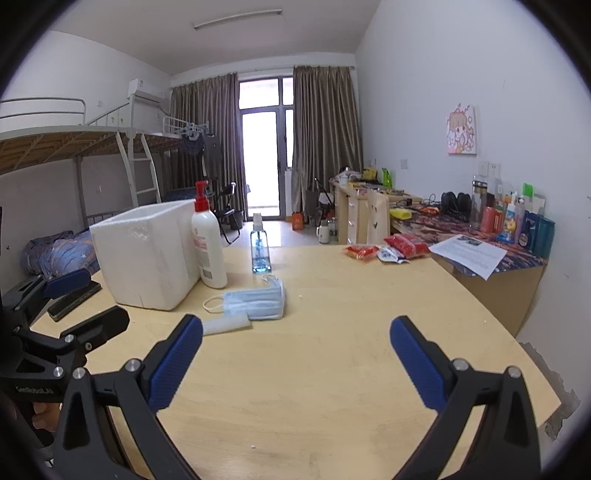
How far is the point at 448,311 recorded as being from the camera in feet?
0.959

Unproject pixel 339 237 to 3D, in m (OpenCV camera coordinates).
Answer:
(0.495, -0.158, 2.552)

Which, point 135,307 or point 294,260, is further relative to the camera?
point 294,260

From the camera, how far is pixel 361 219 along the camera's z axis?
5.223 ft

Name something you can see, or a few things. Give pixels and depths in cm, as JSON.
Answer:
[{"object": "white foam box", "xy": [148, 251], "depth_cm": 27.7}, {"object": "white foam stick", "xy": [226, 324], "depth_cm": 28.4}, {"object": "wooden table", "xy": [332, 369], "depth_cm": 22.1}, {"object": "cluttered desk", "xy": [480, 236], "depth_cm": 62.7}, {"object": "red pump", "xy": [209, 247], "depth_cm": 35.8}, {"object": "small blue spray bottle", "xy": [260, 246], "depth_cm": 43.3}]

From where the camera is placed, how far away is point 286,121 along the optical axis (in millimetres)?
3227

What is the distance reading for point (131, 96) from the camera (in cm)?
121.9

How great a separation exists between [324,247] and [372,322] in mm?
302

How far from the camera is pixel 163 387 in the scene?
0.061 metres

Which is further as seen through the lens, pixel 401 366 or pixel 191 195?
pixel 191 195

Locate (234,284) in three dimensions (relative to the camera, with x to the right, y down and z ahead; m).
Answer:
(-0.113, 0.061, 0.404)

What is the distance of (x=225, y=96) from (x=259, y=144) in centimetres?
103.9

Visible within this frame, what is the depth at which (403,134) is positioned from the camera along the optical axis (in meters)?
1.667

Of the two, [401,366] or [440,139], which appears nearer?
[401,366]

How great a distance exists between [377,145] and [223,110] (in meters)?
2.433

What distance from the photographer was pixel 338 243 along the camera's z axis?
257.8 centimetres

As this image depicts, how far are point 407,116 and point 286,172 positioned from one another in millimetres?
2301

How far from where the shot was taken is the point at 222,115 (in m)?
3.025
